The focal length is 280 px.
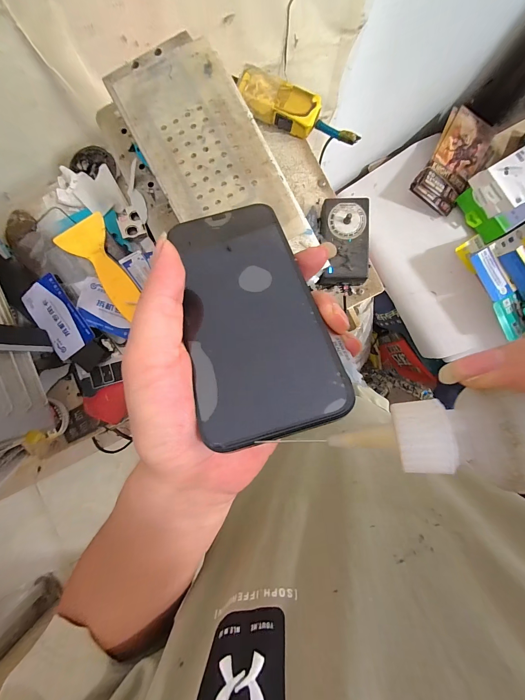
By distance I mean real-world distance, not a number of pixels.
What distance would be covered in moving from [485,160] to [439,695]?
3.261 feet

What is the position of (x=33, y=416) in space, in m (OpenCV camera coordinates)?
(-0.217, 0.063, 0.261)

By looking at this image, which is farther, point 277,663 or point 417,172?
point 417,172

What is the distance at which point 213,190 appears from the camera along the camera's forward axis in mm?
205

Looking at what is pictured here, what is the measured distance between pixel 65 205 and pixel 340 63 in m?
0.479

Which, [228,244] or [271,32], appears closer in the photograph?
[228,244]

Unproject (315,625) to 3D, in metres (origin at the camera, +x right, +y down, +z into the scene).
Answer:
(0.032, 0.167, 0.168)

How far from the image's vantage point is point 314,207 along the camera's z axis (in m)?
0.331

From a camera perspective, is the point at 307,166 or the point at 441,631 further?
the point at 307,166

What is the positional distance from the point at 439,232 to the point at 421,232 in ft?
0.146

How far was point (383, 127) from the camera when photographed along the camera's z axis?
685 millimetres

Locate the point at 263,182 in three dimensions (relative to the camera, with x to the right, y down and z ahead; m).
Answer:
(0.001, -0.124, 0.204)

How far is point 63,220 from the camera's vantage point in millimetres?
312

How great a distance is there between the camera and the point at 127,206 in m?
0.331

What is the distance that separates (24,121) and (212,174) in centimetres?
29.8

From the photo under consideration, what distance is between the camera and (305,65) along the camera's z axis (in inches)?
16.26

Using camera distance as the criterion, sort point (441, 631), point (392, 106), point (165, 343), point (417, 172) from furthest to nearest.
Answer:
point (417, 172) > point (392, 106) > point (441, 631) > point (165, 343)

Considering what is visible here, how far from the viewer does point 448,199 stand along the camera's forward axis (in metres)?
0.699

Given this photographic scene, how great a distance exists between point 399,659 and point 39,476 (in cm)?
72.5

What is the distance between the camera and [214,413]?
12.4 cm

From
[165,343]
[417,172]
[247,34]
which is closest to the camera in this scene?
[165,343]

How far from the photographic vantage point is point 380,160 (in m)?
0.772

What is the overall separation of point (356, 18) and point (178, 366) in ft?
1.890
